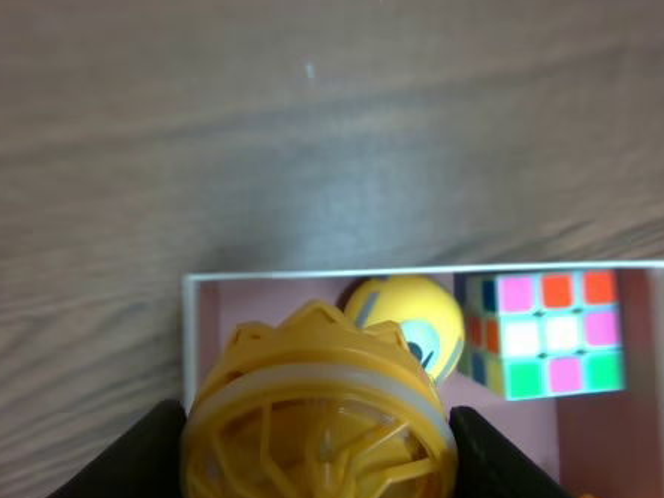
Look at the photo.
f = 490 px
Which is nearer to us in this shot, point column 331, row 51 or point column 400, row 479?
Point column 400, row 479.
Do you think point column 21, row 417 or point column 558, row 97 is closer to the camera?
Point column 21, row 417.
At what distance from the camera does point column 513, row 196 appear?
11.1 inches.
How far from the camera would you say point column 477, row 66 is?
11.1 inches.
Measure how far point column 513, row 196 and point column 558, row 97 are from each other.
2.6 inches.
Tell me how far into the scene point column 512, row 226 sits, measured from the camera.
11.0 inches.
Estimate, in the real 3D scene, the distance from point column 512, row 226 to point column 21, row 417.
11.2 inches.
